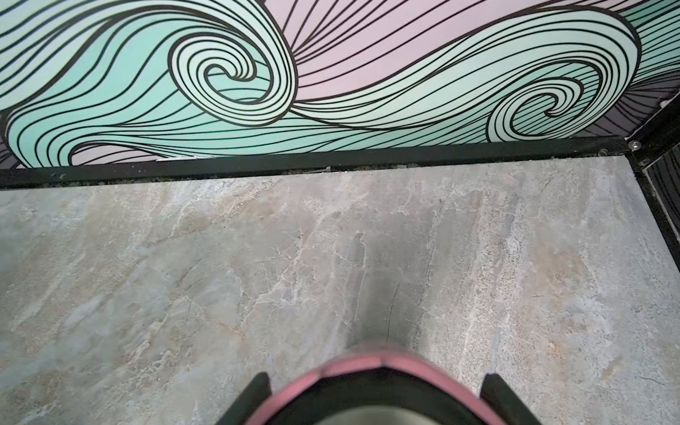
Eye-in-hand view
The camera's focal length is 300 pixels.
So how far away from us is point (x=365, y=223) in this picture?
31.4 cm
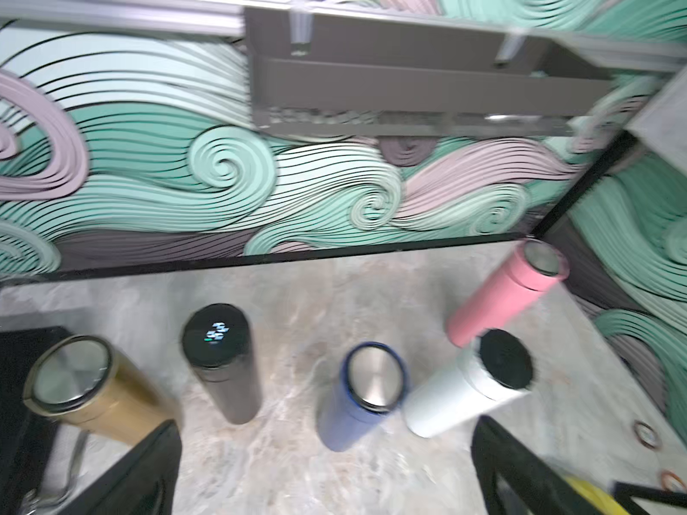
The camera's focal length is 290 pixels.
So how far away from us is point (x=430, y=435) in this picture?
44.2 cm
